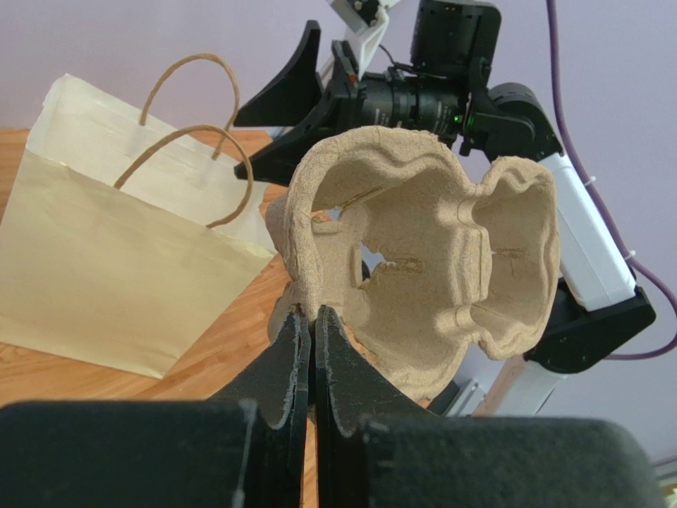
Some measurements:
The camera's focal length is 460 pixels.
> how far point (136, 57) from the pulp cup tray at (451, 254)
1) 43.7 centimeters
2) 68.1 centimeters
2
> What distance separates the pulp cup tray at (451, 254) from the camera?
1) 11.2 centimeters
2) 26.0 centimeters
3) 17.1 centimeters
3
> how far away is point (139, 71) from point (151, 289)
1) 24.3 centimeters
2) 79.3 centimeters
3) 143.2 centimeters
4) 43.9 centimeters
4
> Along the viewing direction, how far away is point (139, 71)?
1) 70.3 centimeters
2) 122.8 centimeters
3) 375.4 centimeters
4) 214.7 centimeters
1
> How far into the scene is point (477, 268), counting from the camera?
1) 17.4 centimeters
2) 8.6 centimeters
1
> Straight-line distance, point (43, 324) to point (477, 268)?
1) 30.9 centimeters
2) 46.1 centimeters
2
